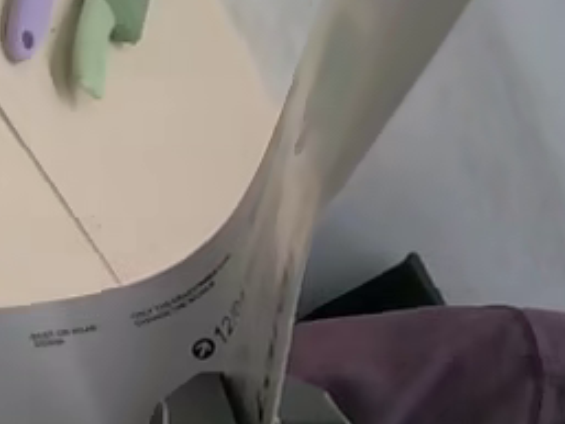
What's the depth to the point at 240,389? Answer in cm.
About 8.4 cm.
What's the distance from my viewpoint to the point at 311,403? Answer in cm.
Estimated at 8.0 cm.
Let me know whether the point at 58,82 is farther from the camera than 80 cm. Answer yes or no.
no
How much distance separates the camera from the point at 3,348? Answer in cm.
Estimated at 11.5 cm.
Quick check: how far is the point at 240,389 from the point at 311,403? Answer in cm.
0.8 cm or so.
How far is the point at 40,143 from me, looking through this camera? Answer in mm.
It's roughly 367 mm from the lens.
